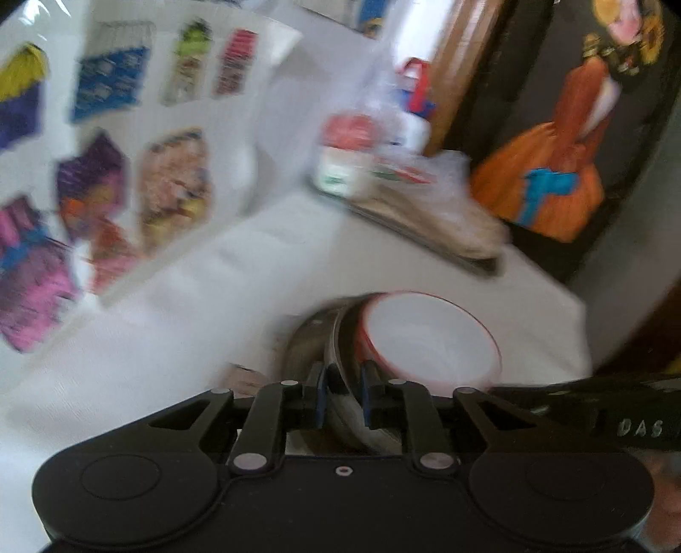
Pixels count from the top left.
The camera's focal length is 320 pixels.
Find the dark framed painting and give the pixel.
566,162
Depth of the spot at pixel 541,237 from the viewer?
about 1011 mm
